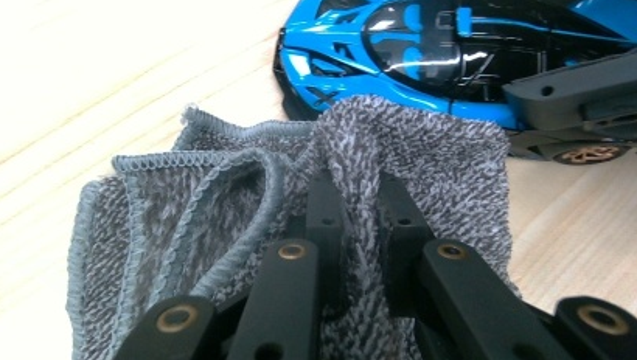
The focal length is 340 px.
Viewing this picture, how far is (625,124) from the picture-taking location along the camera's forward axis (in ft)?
0.353

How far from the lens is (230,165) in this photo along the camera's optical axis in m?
0.087

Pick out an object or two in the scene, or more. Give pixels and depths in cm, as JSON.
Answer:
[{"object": "grey cloth", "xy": [426, 169], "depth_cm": 9.2}]

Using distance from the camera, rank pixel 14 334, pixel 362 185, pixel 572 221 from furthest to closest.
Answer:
pixel 572 221
pixel 14 334
pixel 362 185

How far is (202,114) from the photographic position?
0.103m

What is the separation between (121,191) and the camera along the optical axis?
9.1 cm

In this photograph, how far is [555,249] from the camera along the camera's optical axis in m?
0.126

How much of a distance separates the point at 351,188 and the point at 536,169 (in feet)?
0.320

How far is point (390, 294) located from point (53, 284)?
0.359 feet

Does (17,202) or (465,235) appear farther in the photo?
(17,202)

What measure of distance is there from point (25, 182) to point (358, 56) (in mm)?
126

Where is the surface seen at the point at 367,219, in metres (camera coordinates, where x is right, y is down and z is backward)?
(0.011, 0.009, -0.078)

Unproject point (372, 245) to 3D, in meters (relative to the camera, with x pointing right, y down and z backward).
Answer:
(0.012, 0.015, -0.076)

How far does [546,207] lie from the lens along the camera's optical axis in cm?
13.0

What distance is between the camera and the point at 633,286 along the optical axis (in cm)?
12.4

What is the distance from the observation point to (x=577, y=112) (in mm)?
95

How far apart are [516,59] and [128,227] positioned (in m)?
0.128

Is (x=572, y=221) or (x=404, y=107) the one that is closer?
(x=404, y=107)
